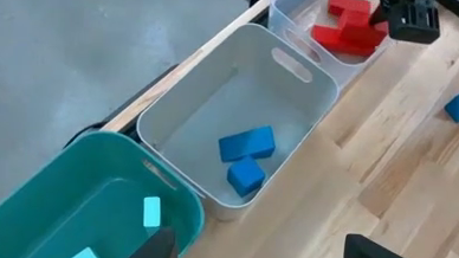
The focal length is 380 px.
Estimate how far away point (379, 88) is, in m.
0.536
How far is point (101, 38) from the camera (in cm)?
150.0
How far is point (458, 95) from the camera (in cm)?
55.4
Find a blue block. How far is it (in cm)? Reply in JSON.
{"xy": [252, 142], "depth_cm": 45.5}
